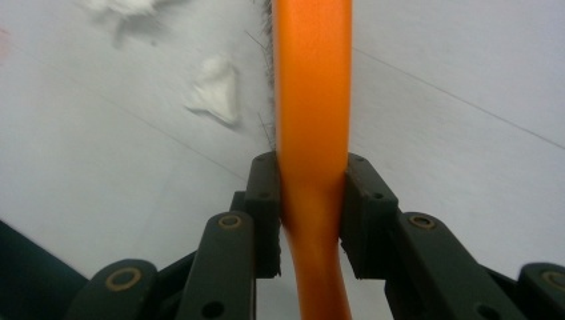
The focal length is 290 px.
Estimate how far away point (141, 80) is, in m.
0.176
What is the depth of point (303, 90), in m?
0.087
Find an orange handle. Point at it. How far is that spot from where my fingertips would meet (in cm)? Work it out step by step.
Where the fingertips would meet: pixel (304, 182), depth ~ 11.2 cm
Orange handle: pixel (311, 22), depth ~ 8.3 cm
Ahead = object depth - fingertip depth = 8.3 - 11.2 = -2.9 cm
Right of the fingertips ~ 0.0 cm
Down from the fingertips ~ -4.8 cm
Distance = sqrt(ahead**2 + right**2 + down**2) = sqrt((-2.9)**2 + 0.0**2 + (-4.8)**2) = 5.6 cm
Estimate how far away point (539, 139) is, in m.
0.141
